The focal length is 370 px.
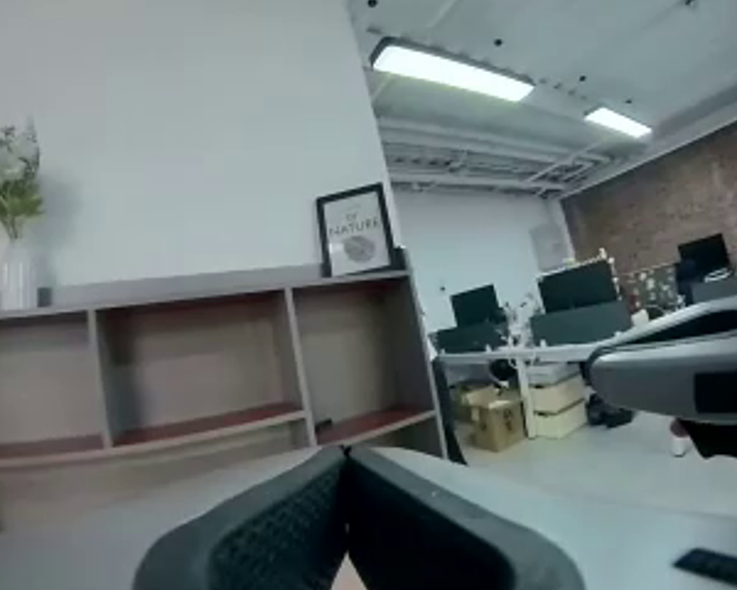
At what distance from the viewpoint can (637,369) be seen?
15.5 centimetres

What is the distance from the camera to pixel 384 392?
82.4 cm

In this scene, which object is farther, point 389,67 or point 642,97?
point 642,97

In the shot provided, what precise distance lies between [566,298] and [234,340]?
2.69m

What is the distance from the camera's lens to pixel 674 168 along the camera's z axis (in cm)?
420.4

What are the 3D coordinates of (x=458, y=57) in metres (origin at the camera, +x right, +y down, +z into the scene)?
(0.531, -1.346, 1.865)

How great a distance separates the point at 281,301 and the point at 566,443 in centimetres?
295.7

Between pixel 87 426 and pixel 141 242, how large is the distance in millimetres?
356

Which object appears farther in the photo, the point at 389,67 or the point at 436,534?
the point at 389,67

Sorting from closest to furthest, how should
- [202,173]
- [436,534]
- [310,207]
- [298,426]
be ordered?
[436,534] → [298,426] → [202,173] → [310,207]

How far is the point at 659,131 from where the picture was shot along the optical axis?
164.27 inches

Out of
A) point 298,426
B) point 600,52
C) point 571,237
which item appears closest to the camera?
point 298,426

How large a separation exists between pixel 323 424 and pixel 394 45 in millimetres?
1796

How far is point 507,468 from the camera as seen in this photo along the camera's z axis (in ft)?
8.38

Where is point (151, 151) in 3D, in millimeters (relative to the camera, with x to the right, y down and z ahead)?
(-451, -297, 664)

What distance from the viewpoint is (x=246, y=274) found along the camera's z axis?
2.369 ft

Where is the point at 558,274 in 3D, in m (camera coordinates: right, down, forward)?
(1.490, -0.150, 2.749)

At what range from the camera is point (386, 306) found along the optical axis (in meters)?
0.82

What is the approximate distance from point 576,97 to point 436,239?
7.297 feet

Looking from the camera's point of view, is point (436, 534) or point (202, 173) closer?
point (436, 534)

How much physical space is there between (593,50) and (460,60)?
173.5cm

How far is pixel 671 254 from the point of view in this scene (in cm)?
440.6

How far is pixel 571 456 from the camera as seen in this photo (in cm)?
247.8
